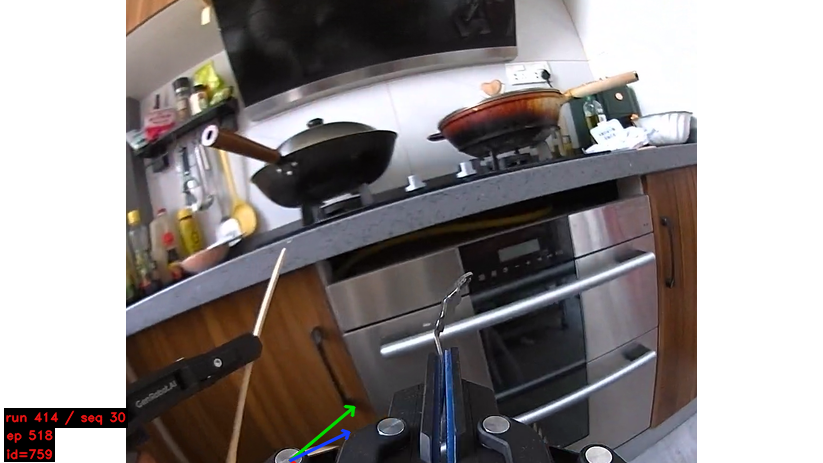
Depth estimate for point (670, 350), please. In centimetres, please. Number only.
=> 53.5
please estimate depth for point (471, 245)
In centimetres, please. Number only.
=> 47.4
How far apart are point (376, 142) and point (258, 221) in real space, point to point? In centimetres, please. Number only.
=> 52.5
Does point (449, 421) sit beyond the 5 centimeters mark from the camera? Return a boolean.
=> true
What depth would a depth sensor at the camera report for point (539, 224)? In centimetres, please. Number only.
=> 48.4
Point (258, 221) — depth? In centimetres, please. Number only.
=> 96.9
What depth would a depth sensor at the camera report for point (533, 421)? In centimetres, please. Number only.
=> 46.6
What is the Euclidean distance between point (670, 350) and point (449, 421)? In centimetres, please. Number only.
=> 75.9
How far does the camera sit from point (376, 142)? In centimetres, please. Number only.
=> 67.6
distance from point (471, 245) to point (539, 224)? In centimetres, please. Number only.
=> 11.6
